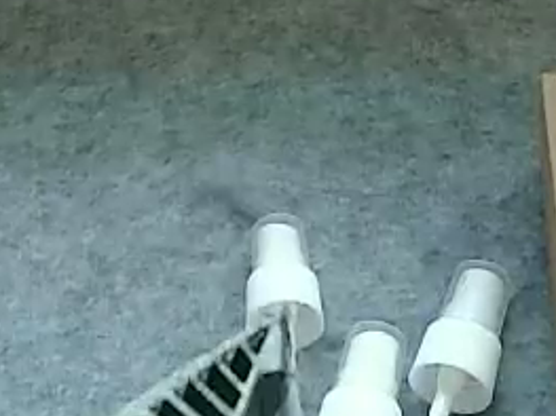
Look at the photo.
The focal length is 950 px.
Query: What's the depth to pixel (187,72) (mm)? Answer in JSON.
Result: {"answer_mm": 377}
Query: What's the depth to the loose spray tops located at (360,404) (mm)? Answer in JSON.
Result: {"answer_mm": 246}
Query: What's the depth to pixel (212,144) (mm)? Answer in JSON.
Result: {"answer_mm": 348}
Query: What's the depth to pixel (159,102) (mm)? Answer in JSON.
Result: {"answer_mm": 368}
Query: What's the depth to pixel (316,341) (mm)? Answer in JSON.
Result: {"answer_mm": 284}
